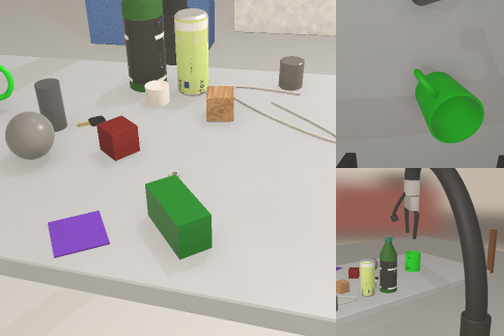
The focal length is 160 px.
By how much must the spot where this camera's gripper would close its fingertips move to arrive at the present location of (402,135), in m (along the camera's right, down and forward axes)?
(-0.039, 0.055, 0.221)

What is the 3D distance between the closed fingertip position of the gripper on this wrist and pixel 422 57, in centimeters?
19.4

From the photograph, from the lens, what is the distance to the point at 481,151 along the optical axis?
38.5cm

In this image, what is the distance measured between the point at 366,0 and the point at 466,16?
0.155 metres

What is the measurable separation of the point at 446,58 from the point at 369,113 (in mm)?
168

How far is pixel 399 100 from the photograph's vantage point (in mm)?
289

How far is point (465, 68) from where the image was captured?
0.294m

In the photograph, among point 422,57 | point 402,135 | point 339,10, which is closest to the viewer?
point 339,10

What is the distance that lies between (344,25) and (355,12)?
0.081 ft

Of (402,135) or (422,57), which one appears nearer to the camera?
(422,57)

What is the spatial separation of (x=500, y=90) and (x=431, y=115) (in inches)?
7.60

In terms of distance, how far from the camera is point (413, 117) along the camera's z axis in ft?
1.015

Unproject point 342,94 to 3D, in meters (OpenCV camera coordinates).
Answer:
(-0.131, 0.018, 0.262)

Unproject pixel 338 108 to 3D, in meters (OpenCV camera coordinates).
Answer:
(-0.141, 0.042, 0.269)

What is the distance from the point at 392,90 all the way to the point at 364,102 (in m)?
0.053

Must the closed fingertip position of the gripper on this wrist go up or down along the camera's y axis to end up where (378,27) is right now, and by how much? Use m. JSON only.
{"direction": "up", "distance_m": 0.133}

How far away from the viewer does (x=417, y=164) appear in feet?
1.171

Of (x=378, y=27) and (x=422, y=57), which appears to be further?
(x=422, y=57)

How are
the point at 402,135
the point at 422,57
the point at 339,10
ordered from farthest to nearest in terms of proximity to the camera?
the point at 402,135 → the point at 422,57 → the point at 339,10

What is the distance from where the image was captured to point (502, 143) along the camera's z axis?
0.389 meters

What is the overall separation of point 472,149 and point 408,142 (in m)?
0.151

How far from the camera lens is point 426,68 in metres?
0.278

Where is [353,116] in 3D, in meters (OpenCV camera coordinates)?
(-0.120, 0.059, 0.281)

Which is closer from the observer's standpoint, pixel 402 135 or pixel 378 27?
pixel 378 27

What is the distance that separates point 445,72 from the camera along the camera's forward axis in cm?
28.8

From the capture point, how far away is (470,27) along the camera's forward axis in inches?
10.55
